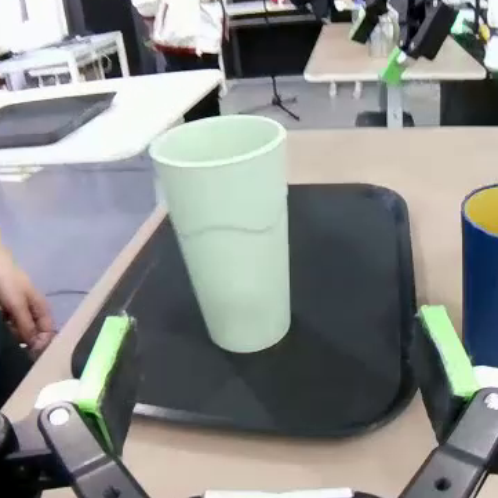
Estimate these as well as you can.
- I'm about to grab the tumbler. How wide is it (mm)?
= 74
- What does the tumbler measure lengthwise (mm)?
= 171
